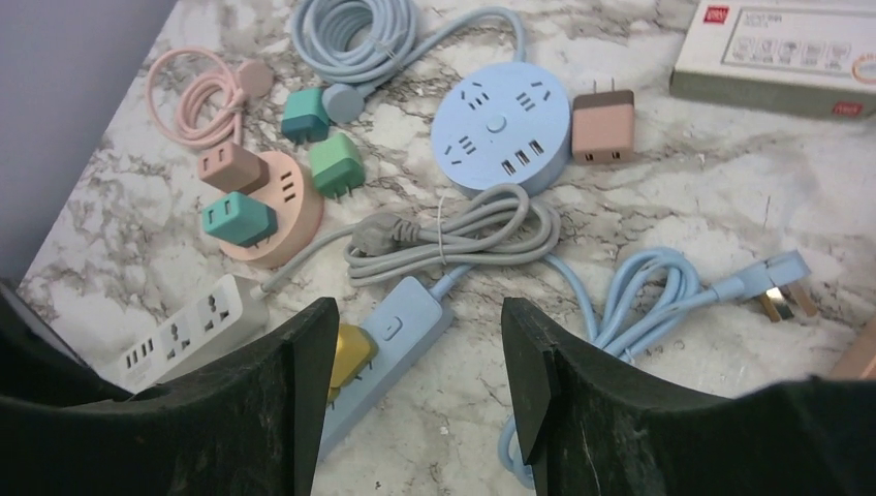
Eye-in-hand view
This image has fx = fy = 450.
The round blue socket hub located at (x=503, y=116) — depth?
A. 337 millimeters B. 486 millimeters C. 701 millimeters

A. 337 millimeters

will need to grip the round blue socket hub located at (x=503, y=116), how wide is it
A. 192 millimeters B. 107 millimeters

B. 107 millimeters

